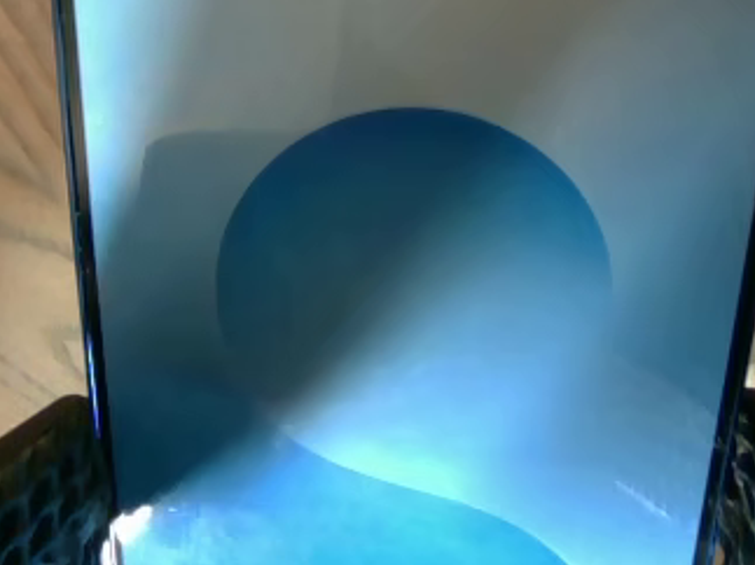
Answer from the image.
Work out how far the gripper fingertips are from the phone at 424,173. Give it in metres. roughly 0.038 metres
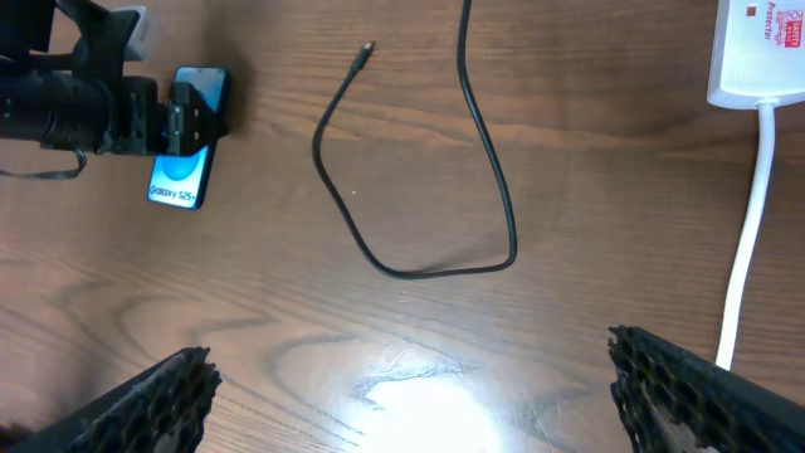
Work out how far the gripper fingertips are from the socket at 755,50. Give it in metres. roughly 0.333 metres
